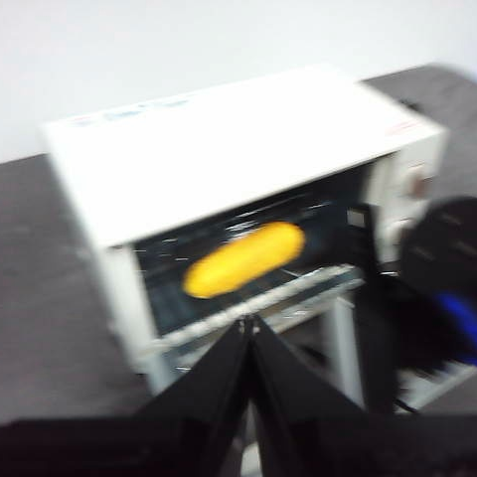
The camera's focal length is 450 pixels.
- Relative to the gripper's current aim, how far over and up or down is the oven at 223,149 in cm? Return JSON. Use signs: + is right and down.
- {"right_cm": -2.6, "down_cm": -0.1}
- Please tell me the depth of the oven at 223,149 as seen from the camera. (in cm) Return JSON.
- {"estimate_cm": 42.8}
